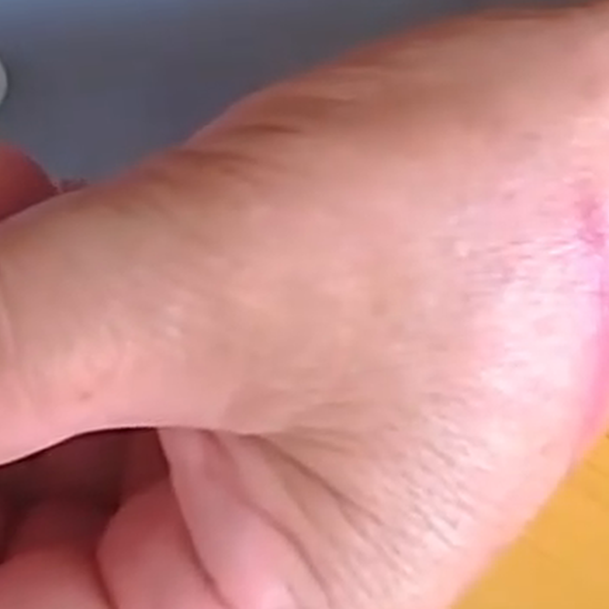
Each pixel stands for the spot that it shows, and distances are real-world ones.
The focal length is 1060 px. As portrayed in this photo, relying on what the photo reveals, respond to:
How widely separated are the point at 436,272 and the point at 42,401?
0.04m

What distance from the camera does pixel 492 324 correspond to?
0.10m

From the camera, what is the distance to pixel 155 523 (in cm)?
11.7

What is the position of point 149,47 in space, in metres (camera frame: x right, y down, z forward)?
(-0.027, -0.047, 0.197)

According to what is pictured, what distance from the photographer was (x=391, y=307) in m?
0.10

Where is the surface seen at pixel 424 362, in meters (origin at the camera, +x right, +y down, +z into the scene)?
(0.012, 0.006, 0.103)

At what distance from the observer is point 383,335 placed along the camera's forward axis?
0.338 feet

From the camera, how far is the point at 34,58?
19.9 cm

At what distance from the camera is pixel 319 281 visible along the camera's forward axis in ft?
0.34

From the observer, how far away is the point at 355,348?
0.10m

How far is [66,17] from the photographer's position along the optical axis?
20.0cm

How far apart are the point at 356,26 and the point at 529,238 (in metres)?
0.10

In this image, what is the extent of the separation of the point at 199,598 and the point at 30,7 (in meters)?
0.13

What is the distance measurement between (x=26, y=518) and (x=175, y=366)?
4.3cm

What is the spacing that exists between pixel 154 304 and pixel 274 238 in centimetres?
1.3

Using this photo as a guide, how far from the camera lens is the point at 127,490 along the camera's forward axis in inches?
5.51

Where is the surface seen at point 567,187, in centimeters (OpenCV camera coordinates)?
(2.6, -1.2, 10.4)

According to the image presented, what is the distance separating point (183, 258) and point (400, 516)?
1.31 inches
